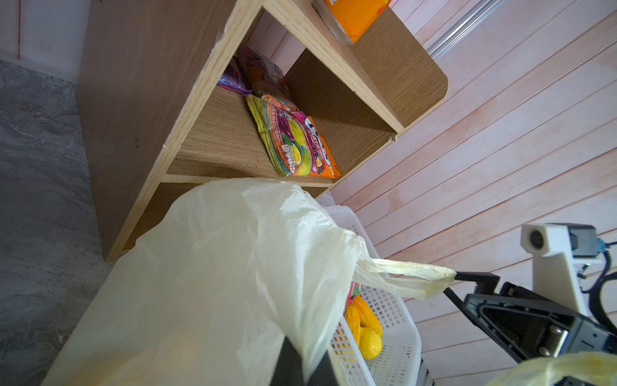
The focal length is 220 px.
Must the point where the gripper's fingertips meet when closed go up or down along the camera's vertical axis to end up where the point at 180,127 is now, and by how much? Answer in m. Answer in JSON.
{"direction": "up", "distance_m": 0.097}

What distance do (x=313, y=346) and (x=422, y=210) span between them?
74.1 cm

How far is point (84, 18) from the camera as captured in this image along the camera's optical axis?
323 mm

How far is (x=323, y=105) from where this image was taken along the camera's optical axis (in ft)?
1.42

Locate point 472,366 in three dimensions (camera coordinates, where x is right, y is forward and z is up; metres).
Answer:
(0.485, 0.612, -0.442)

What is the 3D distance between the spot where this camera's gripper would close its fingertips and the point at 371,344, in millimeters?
461

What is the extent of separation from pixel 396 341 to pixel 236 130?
1.808 ft

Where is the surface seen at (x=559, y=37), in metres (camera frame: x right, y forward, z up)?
(0.632, 0.531, 0.372)

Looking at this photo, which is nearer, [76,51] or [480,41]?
[76,51]

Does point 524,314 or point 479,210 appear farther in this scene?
point 479,210

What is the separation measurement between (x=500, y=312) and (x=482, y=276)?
0.06m

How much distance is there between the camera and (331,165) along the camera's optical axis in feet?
1.32

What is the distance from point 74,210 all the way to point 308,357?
34.8 cm

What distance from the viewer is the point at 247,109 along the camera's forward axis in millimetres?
333

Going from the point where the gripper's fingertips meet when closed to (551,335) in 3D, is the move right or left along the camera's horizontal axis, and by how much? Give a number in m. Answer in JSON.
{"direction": "right", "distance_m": 0.235}

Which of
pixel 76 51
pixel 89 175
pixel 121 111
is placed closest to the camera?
pixel 121 111

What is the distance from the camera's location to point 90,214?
0.28m

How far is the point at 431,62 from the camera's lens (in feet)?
1.06

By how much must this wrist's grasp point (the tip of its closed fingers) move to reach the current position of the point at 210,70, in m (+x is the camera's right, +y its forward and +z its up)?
(-0.052, 0.031, 0.120)

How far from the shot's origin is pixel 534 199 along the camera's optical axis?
1.812 ft

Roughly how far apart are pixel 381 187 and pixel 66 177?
0.78m

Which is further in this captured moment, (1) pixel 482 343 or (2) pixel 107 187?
(1) pixel 482 343

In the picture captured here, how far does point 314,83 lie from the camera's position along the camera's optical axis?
445 millimetres

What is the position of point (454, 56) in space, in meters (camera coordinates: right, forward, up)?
(0.463, 0.656, 0.405)

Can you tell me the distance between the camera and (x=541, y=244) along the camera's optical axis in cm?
23.4

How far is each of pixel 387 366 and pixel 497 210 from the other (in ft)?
1.60

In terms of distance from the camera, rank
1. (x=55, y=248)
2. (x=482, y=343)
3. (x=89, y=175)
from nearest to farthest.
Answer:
1. (x=55, y=248)
2. (x=89, y=175)
3. (x=482, y=343)
